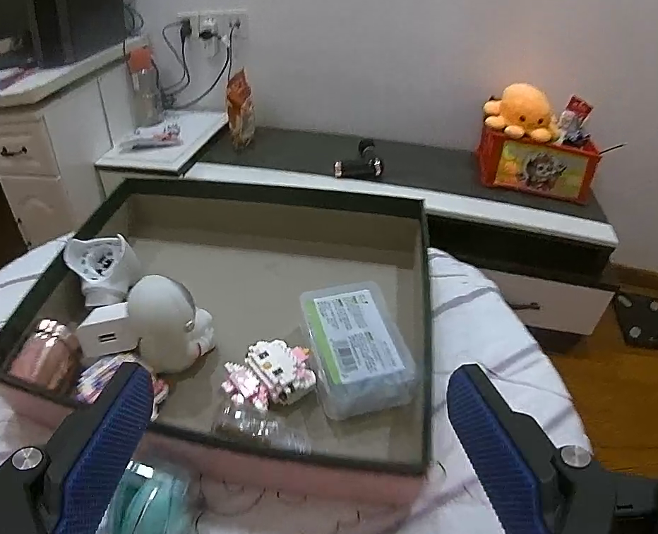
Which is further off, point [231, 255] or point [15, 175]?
point [15, 175]
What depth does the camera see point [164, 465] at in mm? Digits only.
191
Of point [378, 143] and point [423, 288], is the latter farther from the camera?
no
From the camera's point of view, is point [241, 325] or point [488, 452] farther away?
point [241, 325]
